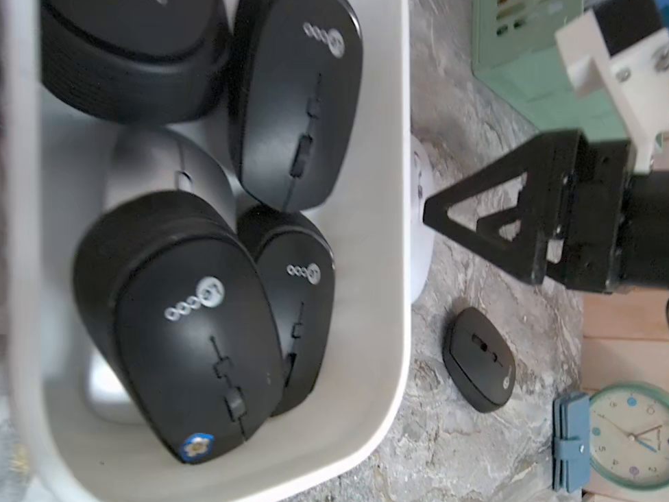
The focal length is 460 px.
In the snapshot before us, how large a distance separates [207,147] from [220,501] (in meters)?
0.142

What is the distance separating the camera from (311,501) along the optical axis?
253 millimetres

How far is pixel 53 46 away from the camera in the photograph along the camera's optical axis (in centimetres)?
13.3

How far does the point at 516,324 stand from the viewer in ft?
1.492

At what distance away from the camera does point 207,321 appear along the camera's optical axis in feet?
0.502

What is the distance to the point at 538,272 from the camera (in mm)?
217

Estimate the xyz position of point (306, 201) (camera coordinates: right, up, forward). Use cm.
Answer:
(-1.3, 2.0, 21.7)

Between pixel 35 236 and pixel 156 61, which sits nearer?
pixel 35 236

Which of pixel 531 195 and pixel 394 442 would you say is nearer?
pixel 531 195

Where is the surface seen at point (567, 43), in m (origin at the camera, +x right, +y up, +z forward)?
(0.121, 0.099, 0.248)

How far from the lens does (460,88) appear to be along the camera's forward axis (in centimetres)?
39.2

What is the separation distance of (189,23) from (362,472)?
246mm

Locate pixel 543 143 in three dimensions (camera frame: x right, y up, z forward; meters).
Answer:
(0.099, 0.046, 0.221)

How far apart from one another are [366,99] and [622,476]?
1.866 feet

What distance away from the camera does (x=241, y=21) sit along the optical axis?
186mm

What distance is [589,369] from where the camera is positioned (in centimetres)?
63.2

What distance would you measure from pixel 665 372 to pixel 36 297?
70.0cm

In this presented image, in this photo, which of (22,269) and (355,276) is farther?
(355,276)

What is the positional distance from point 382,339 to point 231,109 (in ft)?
0.387

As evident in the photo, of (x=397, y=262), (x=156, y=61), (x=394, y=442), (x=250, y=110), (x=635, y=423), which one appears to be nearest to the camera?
(x=156, y=61)

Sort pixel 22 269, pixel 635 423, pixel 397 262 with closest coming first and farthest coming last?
pixel 22 269, pixel 397 262, pixel 635 423

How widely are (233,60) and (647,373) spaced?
2.121 ft

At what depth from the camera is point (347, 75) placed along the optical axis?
210mm
